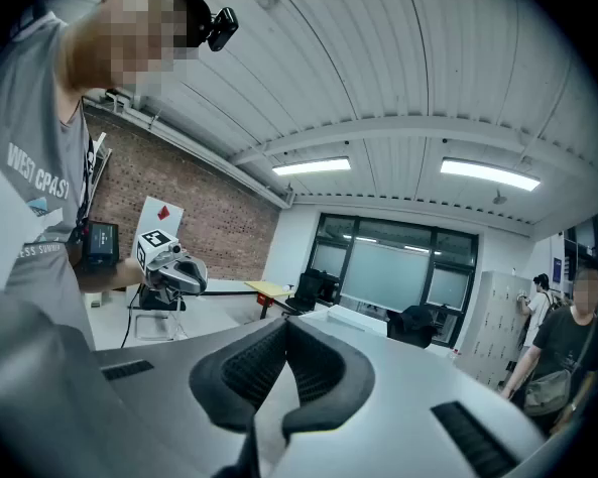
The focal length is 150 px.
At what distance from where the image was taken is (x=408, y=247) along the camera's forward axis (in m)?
2.974

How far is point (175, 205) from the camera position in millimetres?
2163

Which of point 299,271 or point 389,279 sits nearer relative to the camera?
point 389,279

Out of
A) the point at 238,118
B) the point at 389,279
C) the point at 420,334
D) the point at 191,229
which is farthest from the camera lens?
the point at 389,279

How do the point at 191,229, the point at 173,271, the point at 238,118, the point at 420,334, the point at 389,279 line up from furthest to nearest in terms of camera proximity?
the point at 389,279 → the point at 191,229 → the point at 238,118 → the point at 420,334 → the point at 173,271

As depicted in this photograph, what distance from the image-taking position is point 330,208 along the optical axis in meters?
3.697

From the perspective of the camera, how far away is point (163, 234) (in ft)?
0.917

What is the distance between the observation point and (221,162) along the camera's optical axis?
234.6 centimetres

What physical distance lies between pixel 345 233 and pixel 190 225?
135.87 inches

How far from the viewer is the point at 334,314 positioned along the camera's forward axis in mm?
1056

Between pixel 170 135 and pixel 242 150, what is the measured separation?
1287mm

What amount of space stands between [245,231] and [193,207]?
1347mm

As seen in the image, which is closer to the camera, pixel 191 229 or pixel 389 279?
pixel 191 229

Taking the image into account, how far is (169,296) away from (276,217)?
4174 mm

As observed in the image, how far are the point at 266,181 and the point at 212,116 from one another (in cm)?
198.1

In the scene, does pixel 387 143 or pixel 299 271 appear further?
pixel 299 271

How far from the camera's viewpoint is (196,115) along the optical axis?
166.7 centimetres

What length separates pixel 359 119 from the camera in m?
1.405

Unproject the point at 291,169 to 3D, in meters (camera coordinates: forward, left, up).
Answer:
(2.198, 0.099, 1.045)

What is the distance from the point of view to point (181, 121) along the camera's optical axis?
5.806 feet

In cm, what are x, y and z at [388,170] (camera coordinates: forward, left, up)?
(212.6, -141.7, 106.5)

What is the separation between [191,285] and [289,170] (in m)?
2.307

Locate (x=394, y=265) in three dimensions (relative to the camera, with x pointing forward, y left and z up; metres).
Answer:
(3.025, -2.081, -0.571)
